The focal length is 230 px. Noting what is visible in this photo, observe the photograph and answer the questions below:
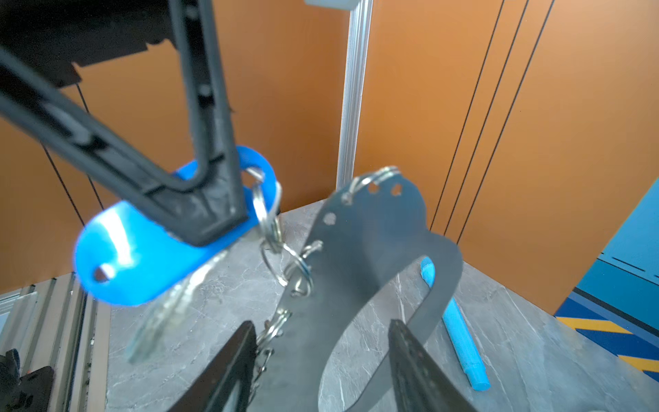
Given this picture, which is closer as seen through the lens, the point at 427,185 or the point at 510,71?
the point at 510,71

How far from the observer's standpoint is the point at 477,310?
1.520ft

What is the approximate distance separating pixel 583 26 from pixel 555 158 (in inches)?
7.44

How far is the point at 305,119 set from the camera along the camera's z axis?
0.684m

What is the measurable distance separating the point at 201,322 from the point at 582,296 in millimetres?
693

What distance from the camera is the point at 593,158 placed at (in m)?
0.375

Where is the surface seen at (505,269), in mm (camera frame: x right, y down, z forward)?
(409, 147, 513)

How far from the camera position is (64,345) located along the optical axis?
14.65 inches

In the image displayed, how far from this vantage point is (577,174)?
1.291 feet

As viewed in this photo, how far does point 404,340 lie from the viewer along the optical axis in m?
0.079

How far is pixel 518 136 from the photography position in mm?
444

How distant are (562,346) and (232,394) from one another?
0.599m

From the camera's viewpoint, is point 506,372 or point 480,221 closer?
point 506,372

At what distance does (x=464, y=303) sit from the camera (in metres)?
0.477

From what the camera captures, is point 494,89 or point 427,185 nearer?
point 494,89

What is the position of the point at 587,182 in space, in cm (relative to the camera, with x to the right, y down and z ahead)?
(44.6, -2.6, 38.6)

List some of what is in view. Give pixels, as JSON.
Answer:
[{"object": "keys", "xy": [157, 321]}, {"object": "keyring", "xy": [273, 232]}, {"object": "small wire rings", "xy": [296, 271]}]

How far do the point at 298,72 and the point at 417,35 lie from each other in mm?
303
